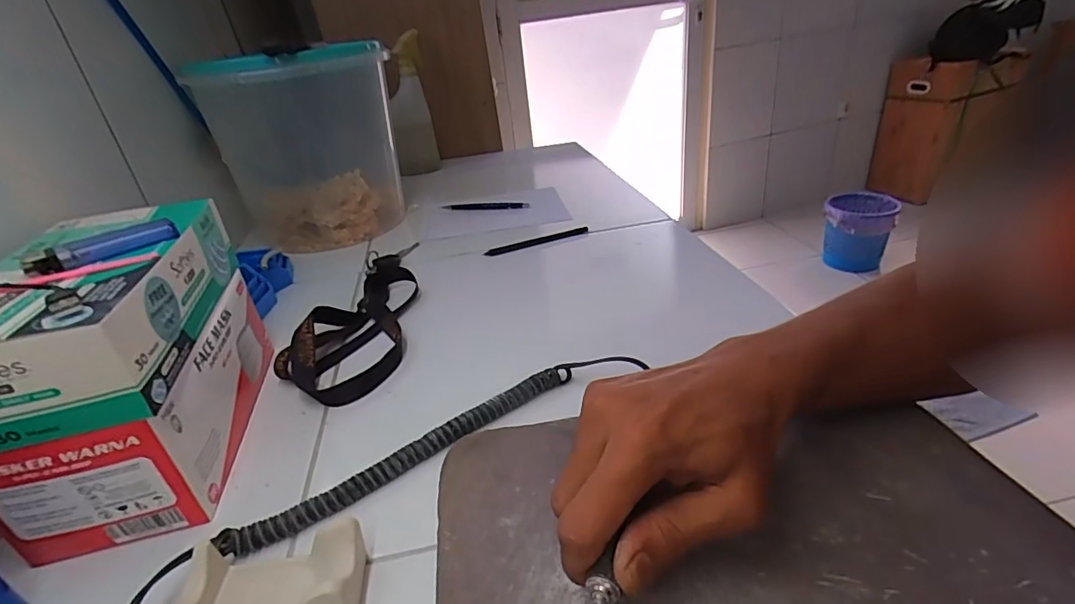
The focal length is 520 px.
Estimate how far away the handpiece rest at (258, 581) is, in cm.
26.2
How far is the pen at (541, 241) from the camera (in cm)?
64.6
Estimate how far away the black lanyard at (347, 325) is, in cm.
52.6
